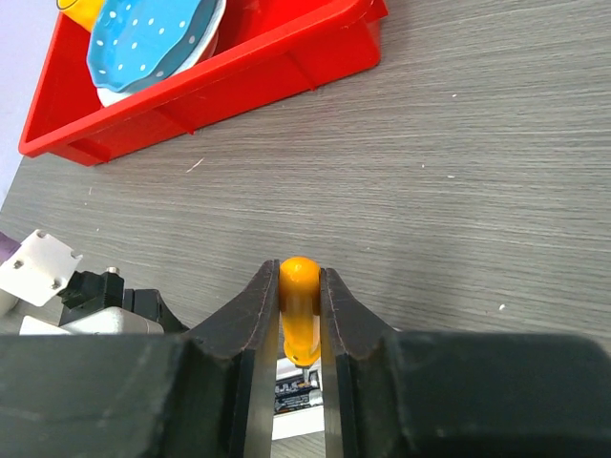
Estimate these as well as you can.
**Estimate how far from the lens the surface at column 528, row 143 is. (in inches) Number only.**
9.3

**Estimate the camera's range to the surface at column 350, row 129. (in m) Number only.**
0.306

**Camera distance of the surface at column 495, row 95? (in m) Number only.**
0.255

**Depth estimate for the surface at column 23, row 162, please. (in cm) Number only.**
60.4

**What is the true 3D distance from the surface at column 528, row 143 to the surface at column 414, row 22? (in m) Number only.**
0.145

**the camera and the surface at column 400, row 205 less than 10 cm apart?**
Nope.

